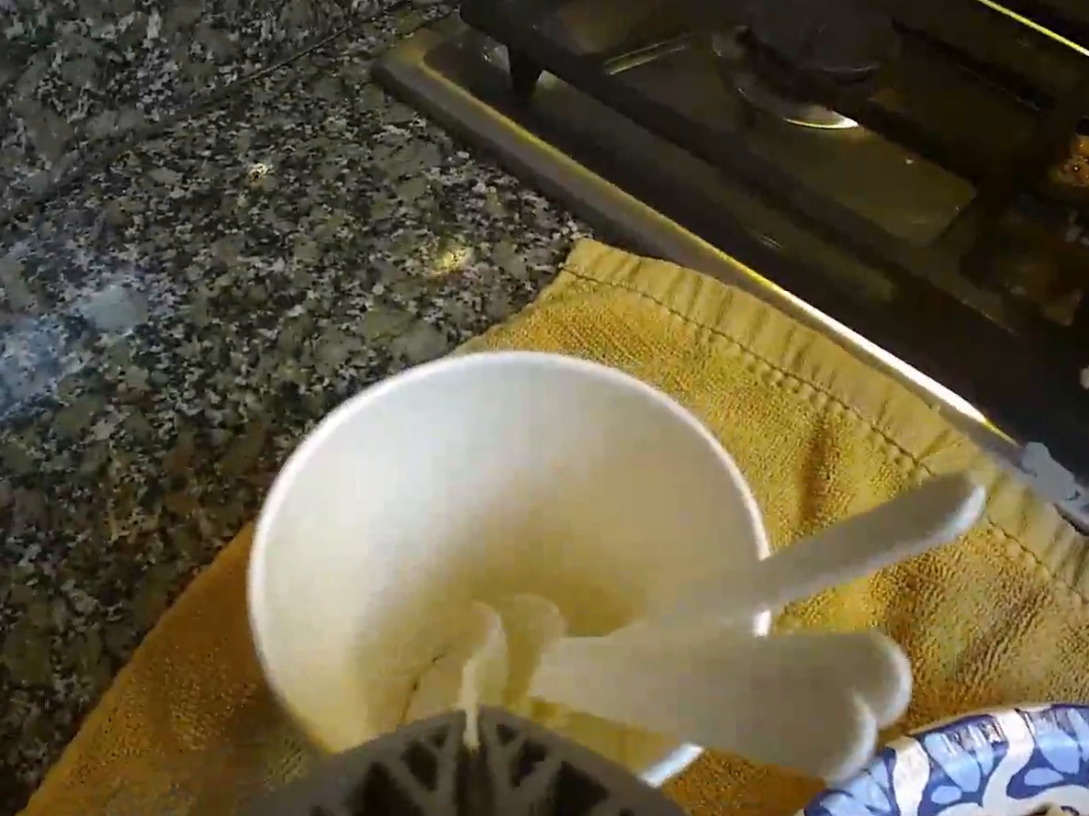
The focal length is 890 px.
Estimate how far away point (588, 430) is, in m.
0.173
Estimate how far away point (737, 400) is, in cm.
29.4
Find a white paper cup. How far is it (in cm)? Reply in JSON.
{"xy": [500, 472], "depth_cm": 18.1}
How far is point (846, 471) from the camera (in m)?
0.274
